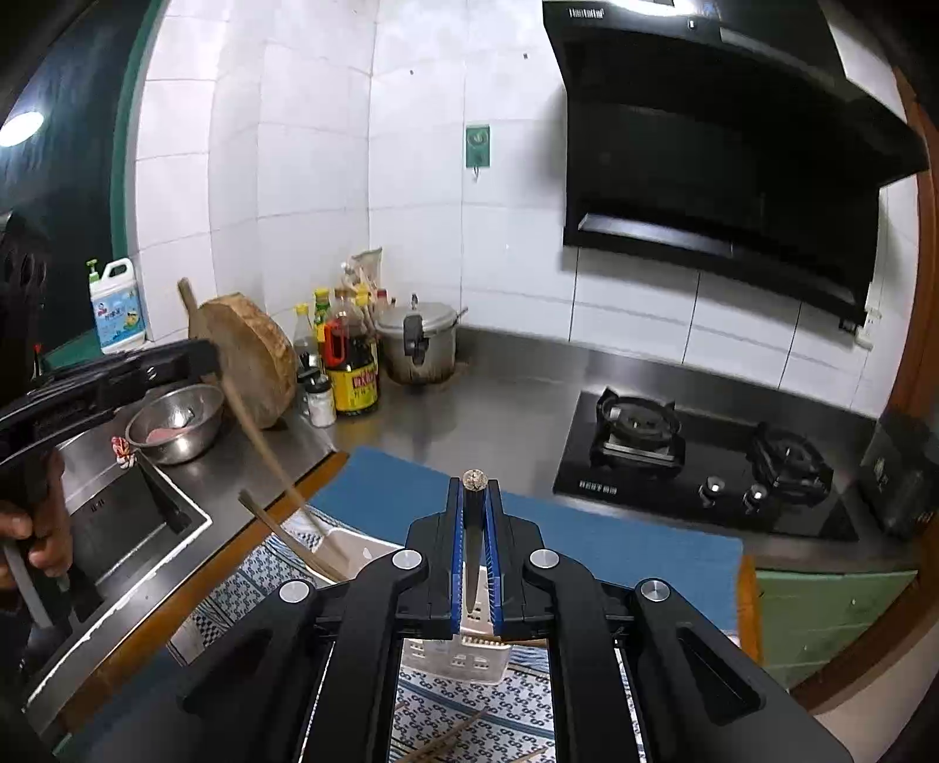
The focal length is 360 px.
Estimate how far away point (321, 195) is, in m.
0.818
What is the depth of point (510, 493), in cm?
55.5
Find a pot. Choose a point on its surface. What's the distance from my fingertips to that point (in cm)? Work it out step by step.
Where the fingertips would meet: at (471, 499), depth ≈ 12.9 cm
Pot: at (418, 332), depth ≈ 81.2 cm
Forward = object depth - fingertip depth = 81.2 - 12.9 = 68.3 cm
Right of the fingertips ≈ -11.4 cm
Down from the fingertips ≈ -19.0 cm
Total distance = sqrt(forward^2 + right^2 + down^2) = sqrt(68.3^2 + (-11.4)^2 + (-19.0)^2) = 71.8 cm
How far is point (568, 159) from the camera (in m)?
0.683
